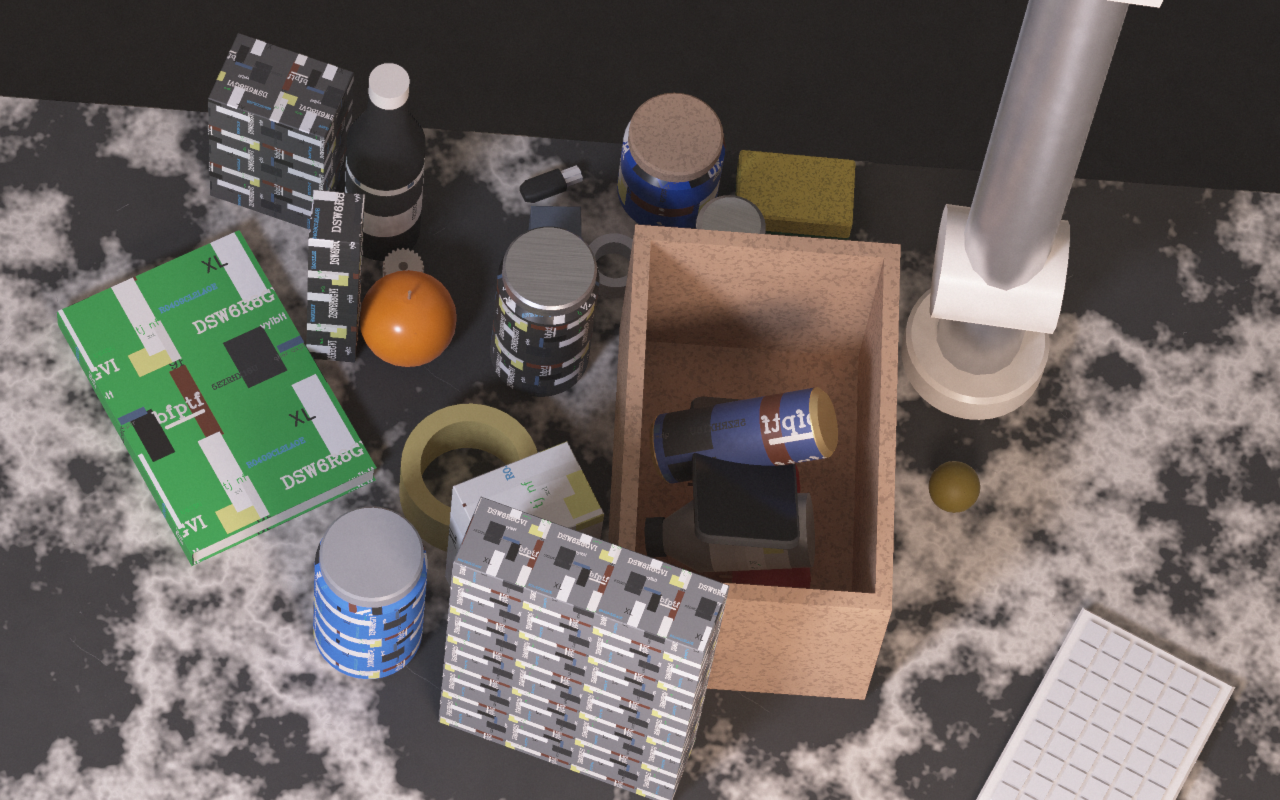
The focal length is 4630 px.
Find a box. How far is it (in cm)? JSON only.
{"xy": [334, 275], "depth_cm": 346.2}
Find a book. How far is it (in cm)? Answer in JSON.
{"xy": [216, 397], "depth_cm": 354.5}
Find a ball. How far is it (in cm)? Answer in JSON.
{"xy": [954, 486], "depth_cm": 354.1}
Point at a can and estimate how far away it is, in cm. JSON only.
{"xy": [746, 432], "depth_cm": 343.6}
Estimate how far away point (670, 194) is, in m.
3.599
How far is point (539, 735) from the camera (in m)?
3.419
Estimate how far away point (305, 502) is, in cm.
352.1
